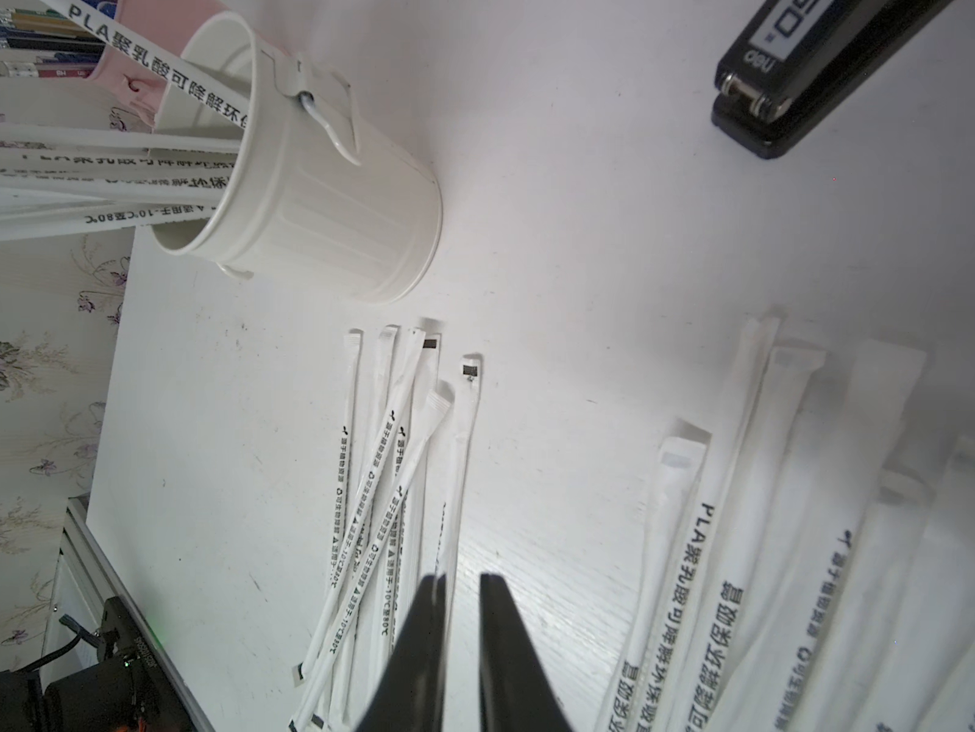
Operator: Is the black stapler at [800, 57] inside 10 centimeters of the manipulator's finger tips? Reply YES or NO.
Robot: NO
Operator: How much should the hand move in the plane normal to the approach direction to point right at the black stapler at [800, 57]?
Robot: right 10.3 centimeters / up 11.0 centimeters
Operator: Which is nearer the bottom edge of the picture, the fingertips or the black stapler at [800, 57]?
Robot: the fingertips
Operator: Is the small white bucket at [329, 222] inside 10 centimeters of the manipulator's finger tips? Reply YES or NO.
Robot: NO
